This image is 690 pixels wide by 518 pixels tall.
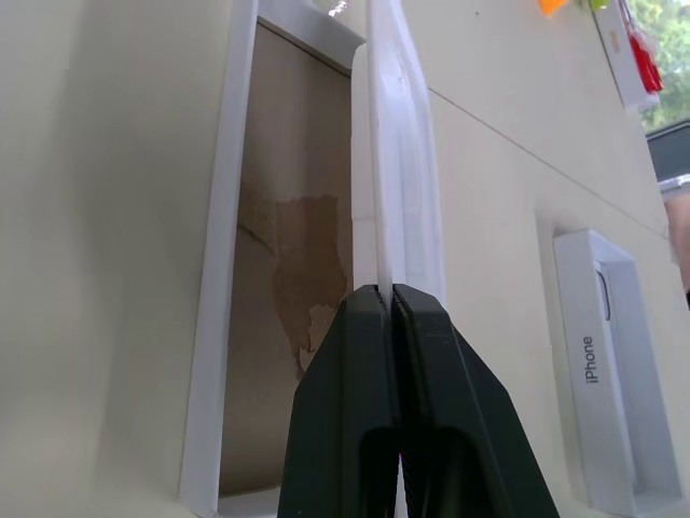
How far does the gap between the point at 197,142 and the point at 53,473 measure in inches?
3.57

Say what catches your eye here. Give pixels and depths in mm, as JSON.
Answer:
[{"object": "shallow white cardboard box", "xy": [281, 313], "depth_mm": 134}]

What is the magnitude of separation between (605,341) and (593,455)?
0.071 meters

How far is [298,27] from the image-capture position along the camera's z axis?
162 mm

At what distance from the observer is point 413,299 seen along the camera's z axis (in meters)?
0.083

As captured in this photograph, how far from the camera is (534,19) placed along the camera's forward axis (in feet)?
1.229

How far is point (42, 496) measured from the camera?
88mm

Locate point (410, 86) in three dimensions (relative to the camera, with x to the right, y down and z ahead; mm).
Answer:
(26, -69, 168)

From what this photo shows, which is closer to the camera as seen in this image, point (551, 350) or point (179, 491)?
point (179, 491)

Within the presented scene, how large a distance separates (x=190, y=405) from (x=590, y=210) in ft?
1.202

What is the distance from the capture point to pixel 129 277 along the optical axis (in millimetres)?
107

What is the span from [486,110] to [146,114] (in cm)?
22.3

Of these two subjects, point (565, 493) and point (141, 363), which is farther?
point (565, 493)

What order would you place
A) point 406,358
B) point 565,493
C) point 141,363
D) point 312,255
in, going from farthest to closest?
point 565,493 > point 312,255 > point 141,363 > point 406,358

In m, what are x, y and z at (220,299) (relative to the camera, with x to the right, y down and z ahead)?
(-0.035, 0.011, 0.118)

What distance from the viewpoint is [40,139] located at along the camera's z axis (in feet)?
0.329

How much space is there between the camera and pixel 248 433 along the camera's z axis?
0.120 metres

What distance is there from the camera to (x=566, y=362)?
0.900ft
